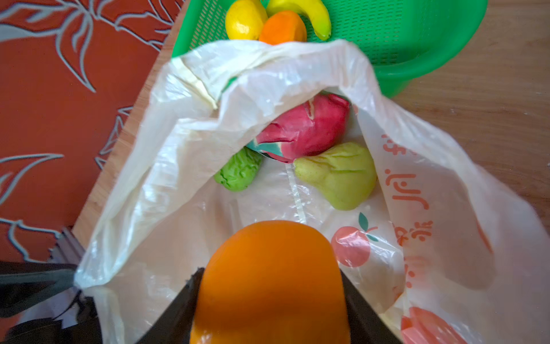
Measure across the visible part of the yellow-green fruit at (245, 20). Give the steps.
Actual size ≈ 6.9 cm
Endpoints: (225, 20), (266, 20)
Apparent size = 266 − 225 = 41 px
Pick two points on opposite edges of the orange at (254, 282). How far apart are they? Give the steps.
Actual size ≈ 5.5 cm
Endpoints: (201, 282), (342, 282)
Apparent size = 342 − 201 = 141 px
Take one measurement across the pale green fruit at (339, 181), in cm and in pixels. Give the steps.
Actual size ≈ 6.5 cm
Endpoints: (328, 149), (349, 209)
Apparent size = √((349 − 328)² + (209 − 149)²) = 64 px
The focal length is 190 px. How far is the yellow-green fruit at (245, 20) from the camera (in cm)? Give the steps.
Depth = focal length × actual size ÷ apparent size = 190 × 6.9 ÷ 41 = 32.0 cm
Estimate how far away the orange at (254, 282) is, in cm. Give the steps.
Depth = focal length × actual size ÷ apparent size = 190 × 5.5 ÷ 141 = 7.4 cm
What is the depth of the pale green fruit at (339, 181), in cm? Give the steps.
Depth = focal length × actual size ÷ apparent size = 190 × 6.5 ÷ 64 = 19.3 cm
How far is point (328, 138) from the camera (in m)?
0.215
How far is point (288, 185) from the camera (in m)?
0.282
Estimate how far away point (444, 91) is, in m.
0.233
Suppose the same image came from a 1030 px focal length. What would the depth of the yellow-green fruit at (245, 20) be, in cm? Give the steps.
Depth = focal length × actual size ÷ apparent size = 1030 × 6.9 ÷ 41 = 173.3 cm
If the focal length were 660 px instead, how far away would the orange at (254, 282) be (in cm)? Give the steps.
Depth = focal length × actual size ÷ apparent size = 660 × 5.5 ÷ 141 = 25.7 cm
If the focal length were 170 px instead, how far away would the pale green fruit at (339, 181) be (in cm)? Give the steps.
Depth = focal length × actual size ÷ apparent size = 170 × 6.5 ÷ 64 = 17.3 cm
